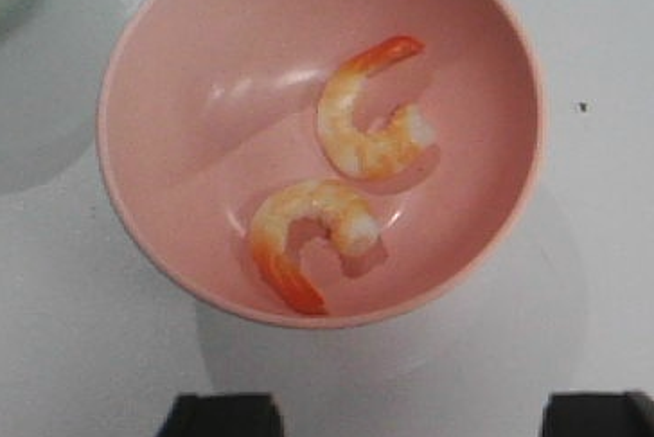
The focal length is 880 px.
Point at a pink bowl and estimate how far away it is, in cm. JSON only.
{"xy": [220, 71], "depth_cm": 30.7}
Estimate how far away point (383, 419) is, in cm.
29.7
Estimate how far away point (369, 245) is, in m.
0.30
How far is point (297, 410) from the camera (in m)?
0.30
